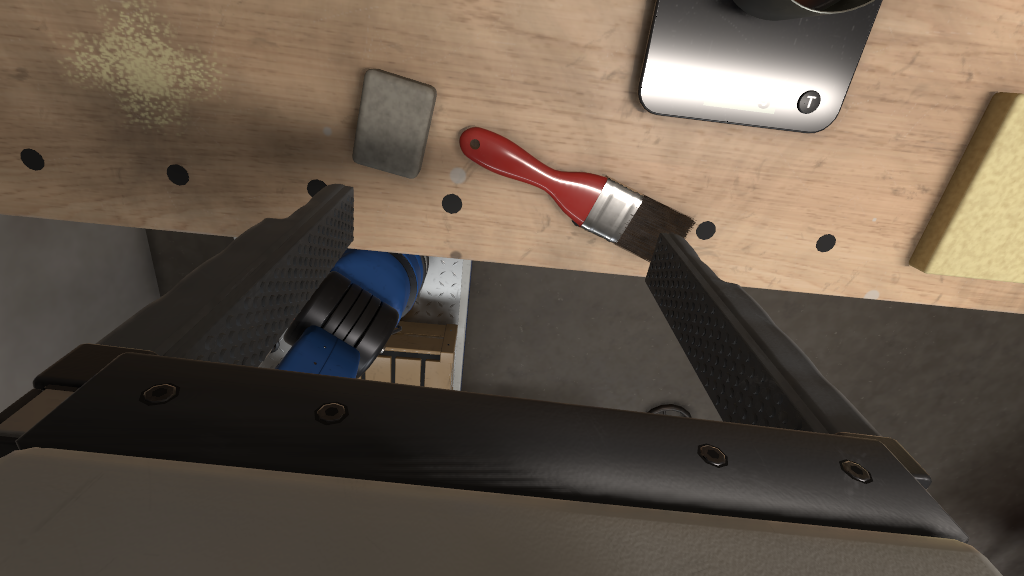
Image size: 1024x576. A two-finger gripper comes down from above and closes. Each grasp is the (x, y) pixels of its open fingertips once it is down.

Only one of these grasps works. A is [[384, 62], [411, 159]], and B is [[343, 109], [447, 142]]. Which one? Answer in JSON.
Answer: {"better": "B", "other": "finger_hits_object"}

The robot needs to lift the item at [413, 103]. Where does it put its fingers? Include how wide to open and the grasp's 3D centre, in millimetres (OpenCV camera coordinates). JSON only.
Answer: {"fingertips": [[350, 109], [441, 136]], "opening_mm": 77, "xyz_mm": [-96, -137, 402]}

